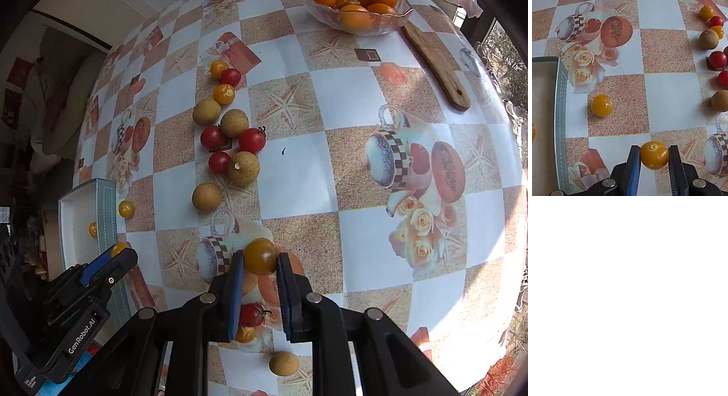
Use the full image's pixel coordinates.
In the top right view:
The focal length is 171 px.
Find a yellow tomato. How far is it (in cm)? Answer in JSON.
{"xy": [654, 155], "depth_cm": 10.9}
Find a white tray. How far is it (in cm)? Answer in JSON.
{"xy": [560, 95], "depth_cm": 14.8}
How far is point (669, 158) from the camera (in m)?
0.109
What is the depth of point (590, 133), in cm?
16.5
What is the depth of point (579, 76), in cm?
17.8
